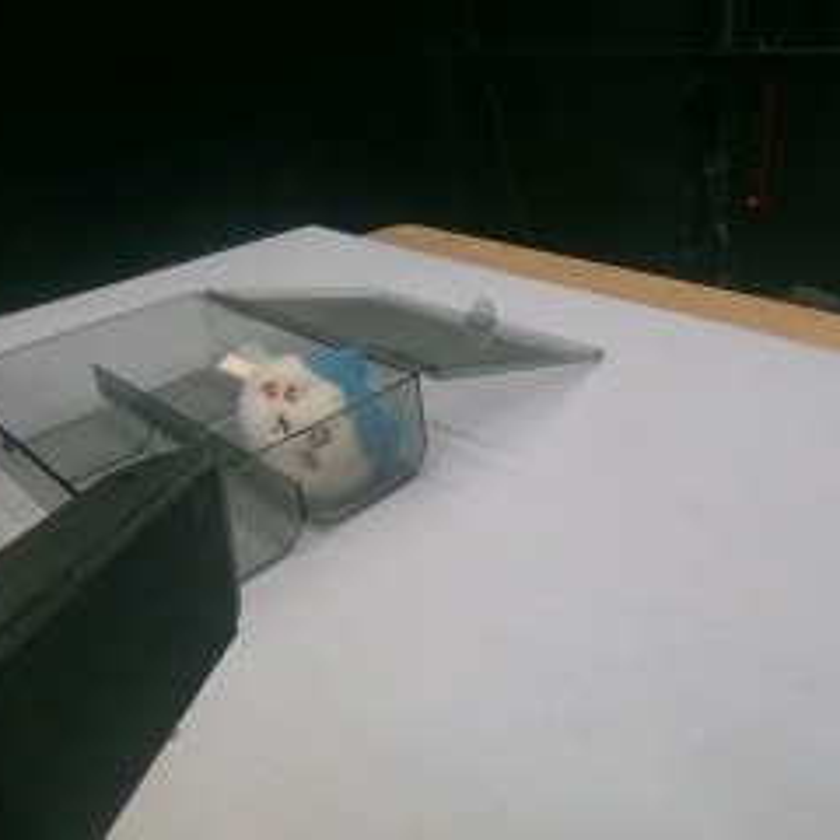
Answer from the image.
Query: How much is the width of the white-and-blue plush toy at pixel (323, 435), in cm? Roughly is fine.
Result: About 6cm, judging by the image.
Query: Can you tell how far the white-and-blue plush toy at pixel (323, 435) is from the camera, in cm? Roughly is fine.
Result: It's about 27cm away.
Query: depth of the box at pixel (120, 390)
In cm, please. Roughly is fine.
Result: The depth is 36cm.
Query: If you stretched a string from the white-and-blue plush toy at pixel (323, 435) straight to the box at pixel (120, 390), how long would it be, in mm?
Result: Around 151mm.
